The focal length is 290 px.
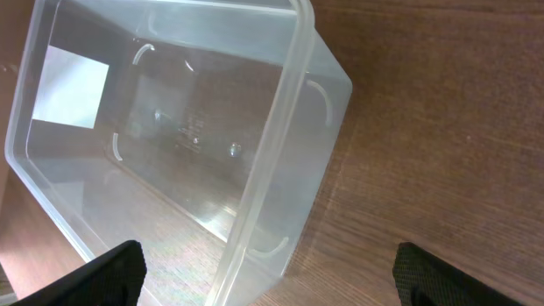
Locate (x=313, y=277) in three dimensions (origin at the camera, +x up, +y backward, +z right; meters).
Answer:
(-0.091, -0.208, 0.030)

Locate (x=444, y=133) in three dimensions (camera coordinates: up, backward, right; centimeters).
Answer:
(1.2, -17.2, 10.4)

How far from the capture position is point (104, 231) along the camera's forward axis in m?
0.227

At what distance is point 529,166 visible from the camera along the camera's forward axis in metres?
0.150

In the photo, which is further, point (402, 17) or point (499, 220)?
point (402, 17)

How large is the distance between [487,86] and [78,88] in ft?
1.280

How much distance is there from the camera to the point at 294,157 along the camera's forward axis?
0.563 feet

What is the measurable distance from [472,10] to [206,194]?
243 millimetres

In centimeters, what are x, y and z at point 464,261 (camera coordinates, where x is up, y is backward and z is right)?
(-6.1, -16.1, 10.9)

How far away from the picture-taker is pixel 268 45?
215 millimetres

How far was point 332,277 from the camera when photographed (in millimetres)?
201

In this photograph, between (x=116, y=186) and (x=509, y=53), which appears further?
(x=116, y=186)

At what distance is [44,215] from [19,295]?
0.556ft

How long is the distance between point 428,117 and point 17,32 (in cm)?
70.3

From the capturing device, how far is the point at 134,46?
1.183 ft

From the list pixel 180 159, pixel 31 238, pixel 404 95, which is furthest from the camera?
pixel 31 238

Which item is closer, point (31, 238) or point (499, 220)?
point (499, 220)

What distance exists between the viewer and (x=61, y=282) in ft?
0.210

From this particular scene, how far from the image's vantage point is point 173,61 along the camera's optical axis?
0.315 metres

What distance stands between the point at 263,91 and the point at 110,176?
0.792ft

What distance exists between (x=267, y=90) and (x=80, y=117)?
25.1 centimetres

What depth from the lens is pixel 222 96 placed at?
270 millimetres

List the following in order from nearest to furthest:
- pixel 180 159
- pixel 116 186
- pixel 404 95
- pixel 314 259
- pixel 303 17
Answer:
pixel 303 17 < pixel 404 95 < pixel 314 259 < pixel 180 159 < pixel 116 186
